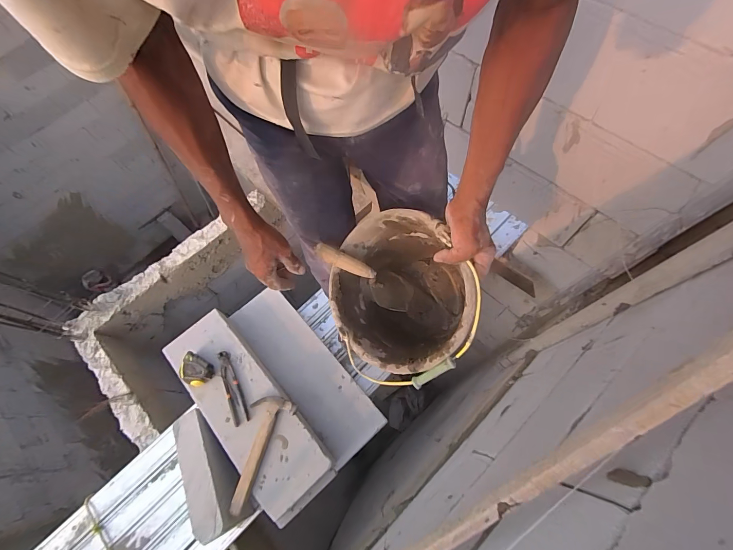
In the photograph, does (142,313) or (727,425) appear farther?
(142,313)

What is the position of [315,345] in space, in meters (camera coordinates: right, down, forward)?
(-0.165, 0.229, 1.118)

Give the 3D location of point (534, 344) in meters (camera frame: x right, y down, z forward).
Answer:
(0.546, 0.226, 1.112)

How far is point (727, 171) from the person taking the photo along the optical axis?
0.609m

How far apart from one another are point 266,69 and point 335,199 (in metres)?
0.276

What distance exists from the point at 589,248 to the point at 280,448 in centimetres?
99.7

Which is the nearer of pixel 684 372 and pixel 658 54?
pixel 684 372

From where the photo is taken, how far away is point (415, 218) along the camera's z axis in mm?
604

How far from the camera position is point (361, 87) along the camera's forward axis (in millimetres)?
413

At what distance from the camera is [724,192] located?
630mm

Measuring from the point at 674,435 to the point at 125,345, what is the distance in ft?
5.095

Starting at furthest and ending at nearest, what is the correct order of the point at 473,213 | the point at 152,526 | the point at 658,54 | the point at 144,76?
the point at 152,526 → the point at 658,54 → the point at 473,213 → the point at 144,76

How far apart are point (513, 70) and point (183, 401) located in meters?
1.542

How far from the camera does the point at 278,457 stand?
89.9 cm

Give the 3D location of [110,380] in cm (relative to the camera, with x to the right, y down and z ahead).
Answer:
(-88.3, 36.2, 118.1)

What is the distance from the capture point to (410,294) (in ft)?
2.438

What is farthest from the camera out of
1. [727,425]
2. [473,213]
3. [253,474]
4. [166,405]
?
[166,405]

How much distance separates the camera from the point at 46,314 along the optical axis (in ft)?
3.737

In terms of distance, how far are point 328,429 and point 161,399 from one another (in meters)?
0.765

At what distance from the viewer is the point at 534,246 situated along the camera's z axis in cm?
113.1

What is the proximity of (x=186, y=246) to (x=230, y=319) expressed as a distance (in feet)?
1.490

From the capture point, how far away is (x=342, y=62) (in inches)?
15.65

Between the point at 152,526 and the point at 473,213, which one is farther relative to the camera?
the point at 152,526
